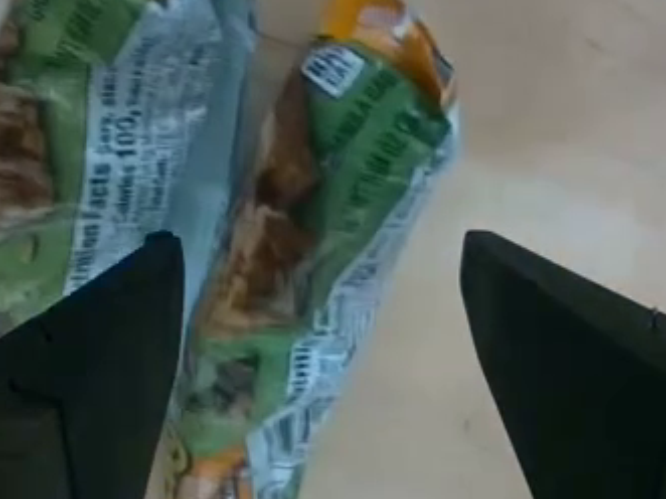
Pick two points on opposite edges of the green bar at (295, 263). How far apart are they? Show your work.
Real size ≈ 2.6 cm
Edge pixels: (232, 235), (377, 300)
Apparent size = √((377 − 232)² + (300 − 235)²) = 159 px
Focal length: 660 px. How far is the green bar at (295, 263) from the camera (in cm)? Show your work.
Distance = focal length × real size / apparent size = 660 × 2.6 / 159 = 10.8 cm
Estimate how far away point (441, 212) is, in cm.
12.9
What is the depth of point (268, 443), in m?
0.117
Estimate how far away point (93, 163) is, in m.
0.102
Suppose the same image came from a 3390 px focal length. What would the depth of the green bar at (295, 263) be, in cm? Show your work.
Distance = focal length × real size / apparent size = 3390 × 2.6 / 159 = 55.4 cm
